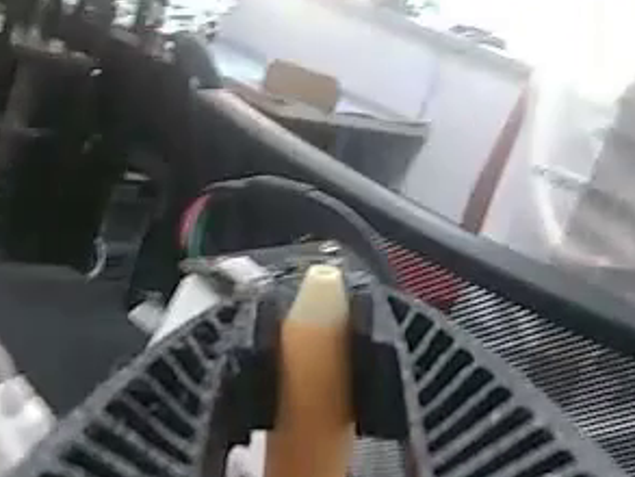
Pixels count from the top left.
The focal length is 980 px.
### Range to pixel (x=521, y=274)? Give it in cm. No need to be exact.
It's roughly 67 cm from the lens.

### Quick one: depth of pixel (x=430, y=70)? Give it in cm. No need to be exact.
Depth: 288 cm.

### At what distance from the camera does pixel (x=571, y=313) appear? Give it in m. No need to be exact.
Looks like 0.66 m.

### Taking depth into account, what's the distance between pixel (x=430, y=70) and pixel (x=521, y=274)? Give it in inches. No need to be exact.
roughly 90 in

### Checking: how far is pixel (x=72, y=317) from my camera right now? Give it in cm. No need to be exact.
I'd estimate 78 cm.

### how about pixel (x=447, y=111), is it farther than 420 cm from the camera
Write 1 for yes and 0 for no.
0

